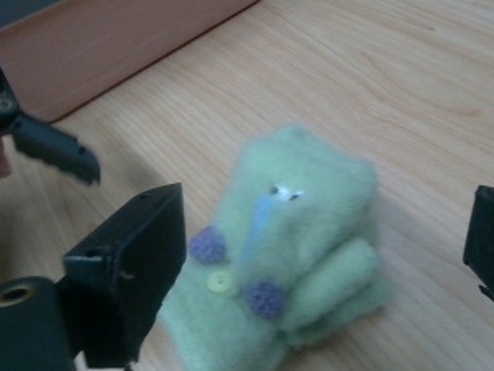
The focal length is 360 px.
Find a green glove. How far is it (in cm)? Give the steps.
Location: (296, 255)
Opposite edges: (203, 228), (357, 317)
Size in the image = √((357 - 203)² + (317 - 228)²) = 178 px
Actual size ≈ 7.9 cm
Depth = focal length × actual size / size in the image = 360 × 7.9 / 178 = 16.0 cm
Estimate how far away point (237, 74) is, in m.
0.28
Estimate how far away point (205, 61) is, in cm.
29.1
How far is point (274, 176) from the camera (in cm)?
15.8
